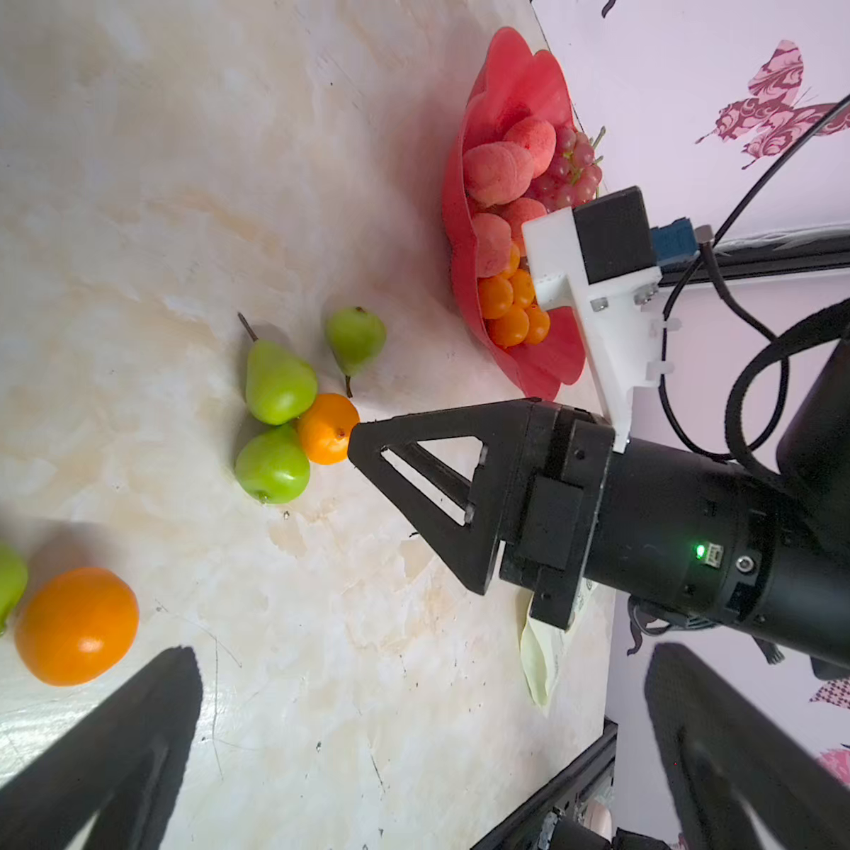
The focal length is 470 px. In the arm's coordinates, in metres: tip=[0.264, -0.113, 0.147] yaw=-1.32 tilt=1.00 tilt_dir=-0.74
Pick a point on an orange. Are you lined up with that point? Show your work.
Orange: pixel (78, 621)
Where the gripper would land if lowered straight down: (119, 556)
Gap right in the picture ≈ -0.022 m
Gap up in the picture ≈ -0.009 m
Picture right, in the arm's axes = (cos(yaw), sin(yaw)) = (cos(-1.32), sin(-1.32)) = (0.248, -0.969)
Picture up, in the arm's axes = (-sin(yaw), cos(yaw)) = (0.969, 0.248)
Move = gap right × picture right + gap up × picture up = -0.022 × (0.248, -0.969) + (-0.009) × (0.969, 0.248) = (-0.014, 0.019) m
New position = tip + move = (0.264, -0.113) + (-0.014, 0.019) = (0.250, -0.094) m
Length of the move = √((-0.014)² + 0.019²) = 0.024 m
Lined up (within 0.02 m)? 0.024 ≥ 0.02, so no
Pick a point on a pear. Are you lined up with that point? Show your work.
Pear: pixel (282, 379)
Where the gripper would land if lowered straight down: (119, 556)
Gap right in the picture ≈ 0.053 m
Gap up in the picture ≈ 0.064 m
Picture right, in the arm's axes = (cos(yaw), sin(yaw)) = (cos(-1.32), sin(-1.32)) = (0.248, -0.969)
Picture up, in the arm's axes = (-sin(yaw), cos(yaw)) = (0.969, 0.248)
Move = gap right × picture right + gap up × picture up = 0.053 × (0.248, -0.969) + 0.064 × (0.969, 0.248) = (0.075, -0.035) m
New position = tip + move = (0.264, -0.113) + (0.075, -0.035) = (0.339, -0.148) m
Length of the move = √(0.075² + (-0.035)²) = 0.083 m
Lined up (within 0.02 m)? 0.083 ≥ 0.02, so no
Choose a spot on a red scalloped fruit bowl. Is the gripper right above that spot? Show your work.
Red scalloped fruit bowl: pixel (518, 86)
Where the gripper would land if lowered straight down: (119, 556)
Gap right in the picture ≈ 0.255 m
Gap up in the picture ≈ 0.281 m
Picture right, in the arm's axes = (cos(yaw), sin(yaw)) = (cos(-1.32), sin(-1.32)) = (0.248, -0.969)
Picture up, in the arm's axes = (-sin(yaw), cos(yaw)) = (0.969, 0.248)
Move = gap right × picture right + gap up × picture up = 0.255 × (0.248, -0.969) + 0.281 × (0.969, 0.248) = (0.336, -0.177) m
New position = tip + move = (0.264, -0.113) + (0.336, -0.177) = (0.600, -0.290) m
Length of the move = √(0.336² + (-0.177)²) = 0.380 m
Lined up (within 0.02 m)? 0.380 ≥ 0.02, so no
